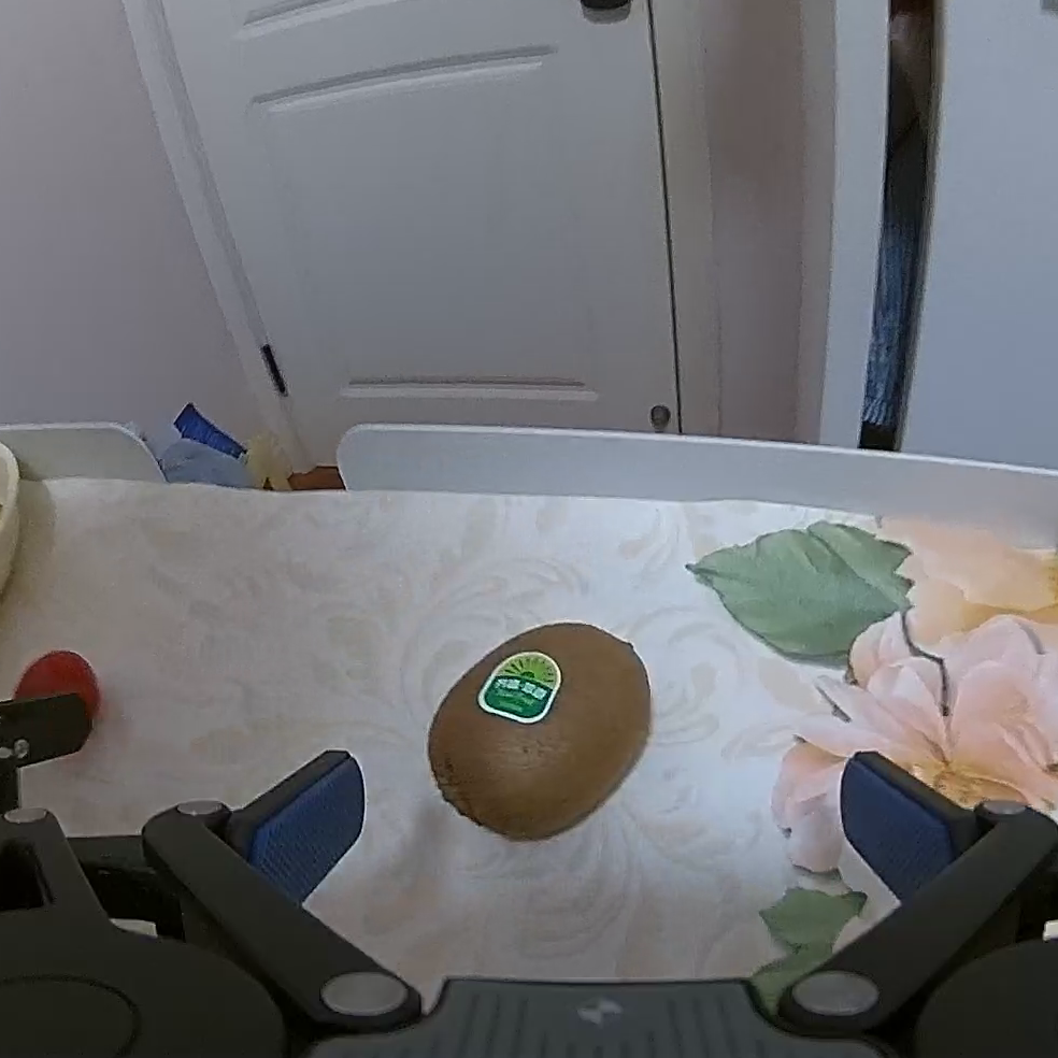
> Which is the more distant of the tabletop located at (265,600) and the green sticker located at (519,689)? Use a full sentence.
As for the tabletop located at (265,600) and the green sticker located at (519,689), the farther away is the tabletop.
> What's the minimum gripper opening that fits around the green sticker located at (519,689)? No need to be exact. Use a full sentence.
The green sticker located at (519,689) has a width of 18 millimeters.
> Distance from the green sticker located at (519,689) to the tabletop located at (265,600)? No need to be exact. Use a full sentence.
A straight line from the tabletop located at (265,600) to the green sticker located at (519,689) would be 133 millimeters long.
